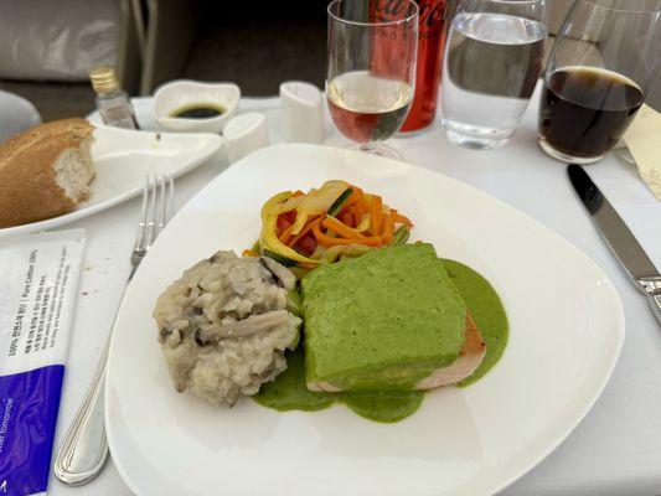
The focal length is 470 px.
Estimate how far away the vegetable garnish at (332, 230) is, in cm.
29.9
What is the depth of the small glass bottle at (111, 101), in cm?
40.0
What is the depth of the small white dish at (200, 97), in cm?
42.9
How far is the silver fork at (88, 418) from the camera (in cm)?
22.7
